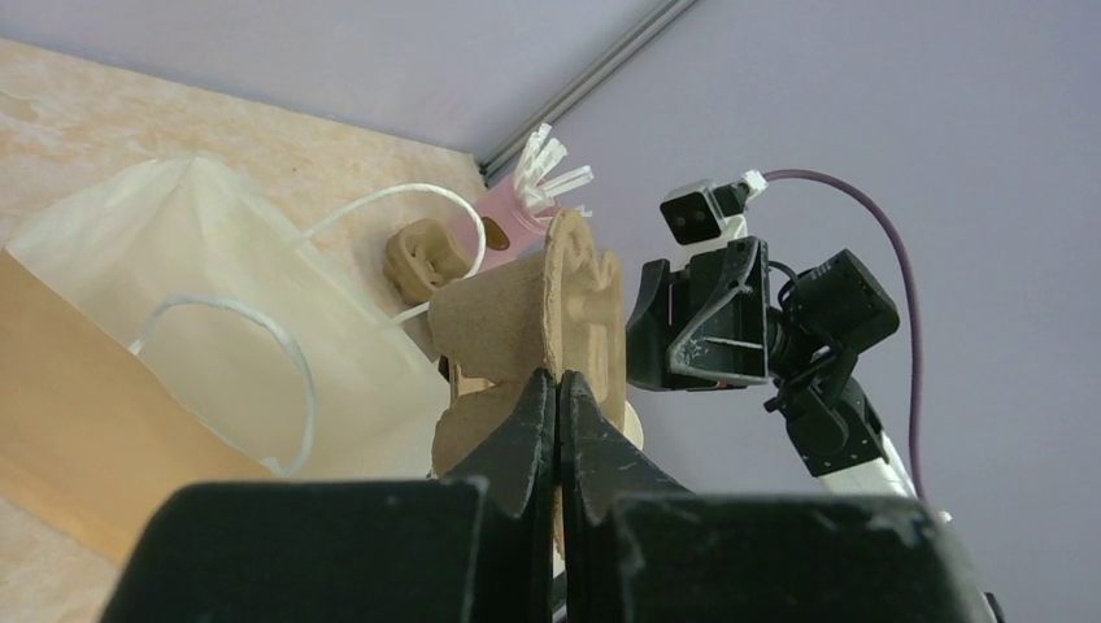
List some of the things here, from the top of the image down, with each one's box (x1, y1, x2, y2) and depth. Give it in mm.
- paper bag: [8, 157, 448, 479], 339 mm
- pink cup: [451, 174, 549, 271], 818 mm

